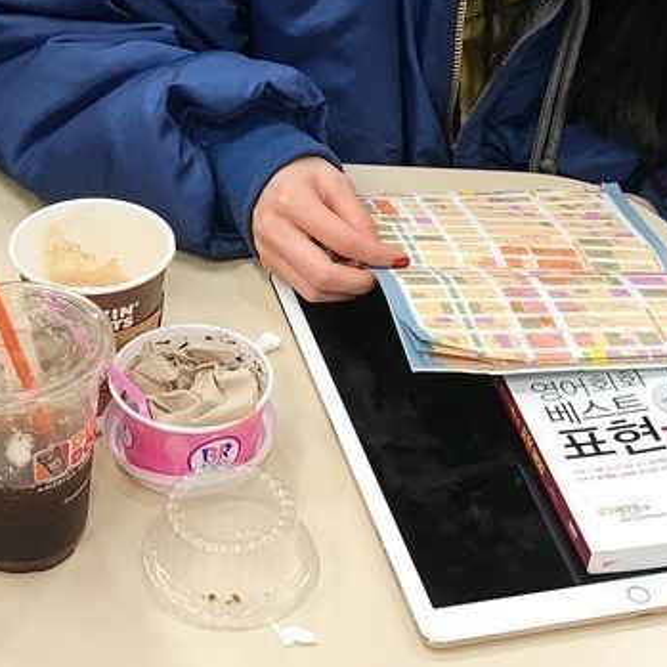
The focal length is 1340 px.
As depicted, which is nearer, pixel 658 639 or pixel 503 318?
pixel 658 639

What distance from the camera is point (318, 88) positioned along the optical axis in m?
1.15

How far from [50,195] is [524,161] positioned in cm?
48

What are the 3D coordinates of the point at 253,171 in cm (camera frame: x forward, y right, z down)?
(98, -6, -12)

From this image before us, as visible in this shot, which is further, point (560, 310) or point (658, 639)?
point (560, 310)

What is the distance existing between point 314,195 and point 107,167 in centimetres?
16

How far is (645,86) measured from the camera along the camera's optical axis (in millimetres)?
1223

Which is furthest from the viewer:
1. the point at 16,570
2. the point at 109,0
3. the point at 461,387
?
the point at 109,0

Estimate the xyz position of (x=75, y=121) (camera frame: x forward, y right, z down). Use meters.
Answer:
(0.99, -0.19, -0.16)

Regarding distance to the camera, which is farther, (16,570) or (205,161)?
(205,161)

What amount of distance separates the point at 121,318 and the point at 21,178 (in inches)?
9.1

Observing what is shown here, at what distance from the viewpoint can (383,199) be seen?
41.2 inches

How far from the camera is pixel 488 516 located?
0.82 meters

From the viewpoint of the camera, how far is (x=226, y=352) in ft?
2.78

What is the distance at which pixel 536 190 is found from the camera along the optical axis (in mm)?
1123

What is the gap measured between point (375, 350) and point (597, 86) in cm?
44

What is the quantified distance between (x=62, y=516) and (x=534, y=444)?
0.97ft

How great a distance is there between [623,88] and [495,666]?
653 mm

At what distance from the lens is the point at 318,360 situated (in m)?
0.91

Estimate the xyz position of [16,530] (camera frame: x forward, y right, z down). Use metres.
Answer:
(0.73, -0.17, 0.11)

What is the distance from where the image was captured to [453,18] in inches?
46.1

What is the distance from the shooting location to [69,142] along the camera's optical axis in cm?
99

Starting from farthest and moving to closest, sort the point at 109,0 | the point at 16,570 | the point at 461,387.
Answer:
the point at 109,0
the point at 461,387
the point at 16,570
